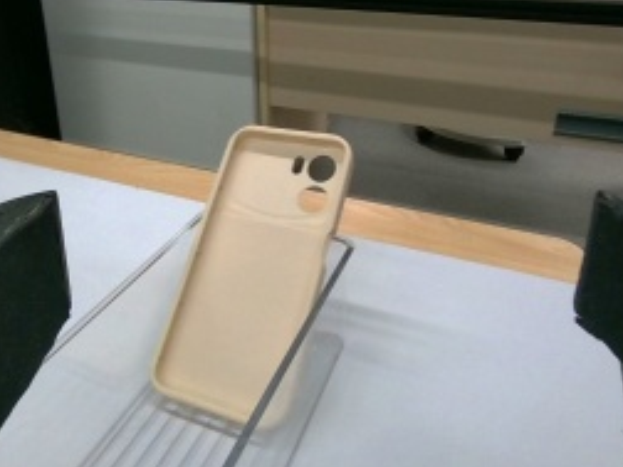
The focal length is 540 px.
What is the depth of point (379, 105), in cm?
149.2
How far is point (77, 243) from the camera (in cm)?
43.8
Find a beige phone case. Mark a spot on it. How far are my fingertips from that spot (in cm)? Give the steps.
Where the fingertips would meet: at (315, 206), depth ≈ 11.2 cm
Beige phone case: at (250, 287), depth ≈ 30.4 cm
Ahead = object depth - fingertip depth = 30.4 - 11.2 = 19.2 cm
Right of the fingertips ≈ -2.1 cm
Down from the fingertips ≈ 5.7 cm
Straight-line distance = √(ahead² + right² + down²) = √(19.2² + (-2.1)² + 5.7²) = 20.1 cm
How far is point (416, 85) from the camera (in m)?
1.418
